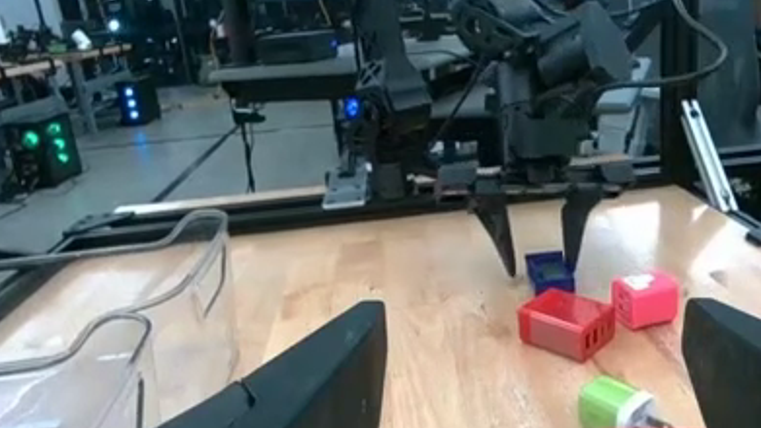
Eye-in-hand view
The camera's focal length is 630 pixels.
**Rotate this image 180 degrees: would the dark blue block located at <549, 271> then appear lower than the green charger located at <614, 405>?**
yes

**In a nearest-first ordering of the dark blue block located at <549, 271> and the green charger located at <614, 405> by distance from the camera, would placing the green charger located at <614, 405> second be correct or wrong?**
wrong

**A horizontal line sweeps up the photo from the bottom edge. Which of the dark blue block located at <549, 271> or the green charger located at <614, 405> does it touch first?**
the green charger

